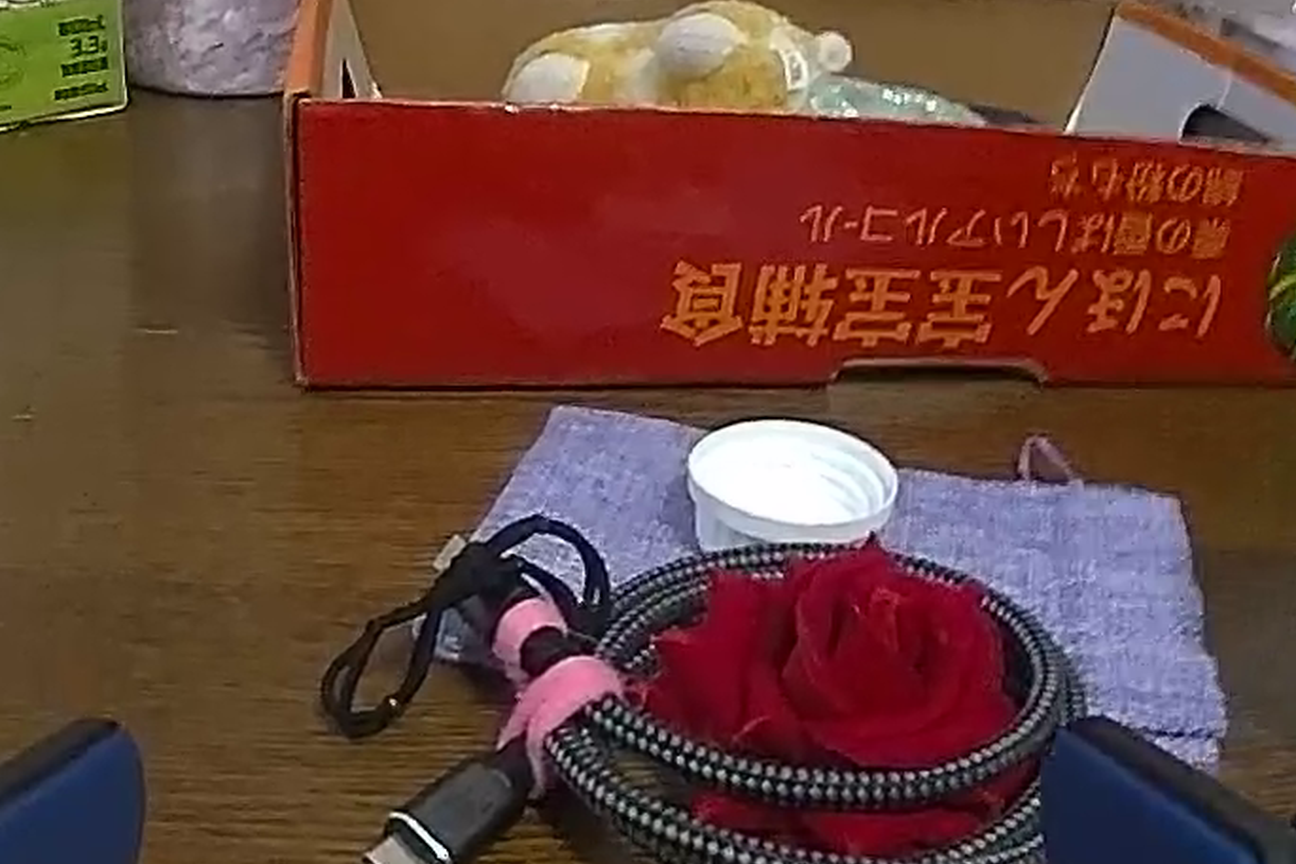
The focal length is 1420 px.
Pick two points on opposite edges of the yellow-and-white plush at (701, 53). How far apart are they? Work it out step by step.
Actual size ~ 10.0 cm
Endpoints: (527, 49), (849, 57)
Size in pixels = sqrt((849 - 527)**2 + (57 - 49)**2) = 322 px
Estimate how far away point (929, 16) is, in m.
0.545
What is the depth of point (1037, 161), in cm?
33.2
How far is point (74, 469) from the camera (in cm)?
29.9
